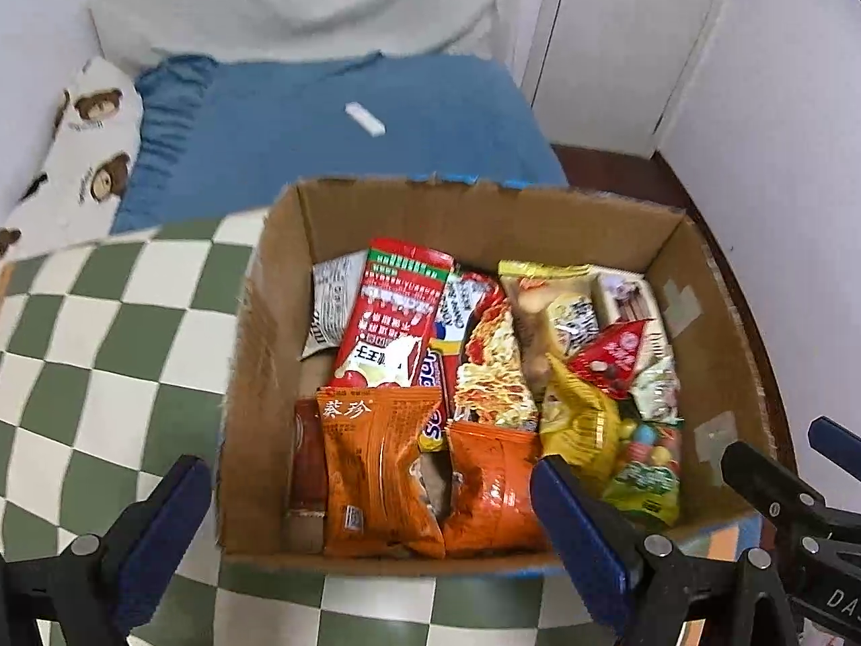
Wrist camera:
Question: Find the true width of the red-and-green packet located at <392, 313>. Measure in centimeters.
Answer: About 5.7 centimeters.

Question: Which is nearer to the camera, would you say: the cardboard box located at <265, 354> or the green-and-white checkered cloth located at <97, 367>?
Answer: The cardboard box.

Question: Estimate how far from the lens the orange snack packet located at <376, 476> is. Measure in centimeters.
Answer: About 22.6 centimeters.

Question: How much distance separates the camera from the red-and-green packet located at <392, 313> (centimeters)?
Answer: About 27.7 centimeters.

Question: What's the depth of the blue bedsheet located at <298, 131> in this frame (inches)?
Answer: About 39.6 inches.

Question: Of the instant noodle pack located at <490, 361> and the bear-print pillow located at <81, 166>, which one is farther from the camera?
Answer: The bear-print pillow.

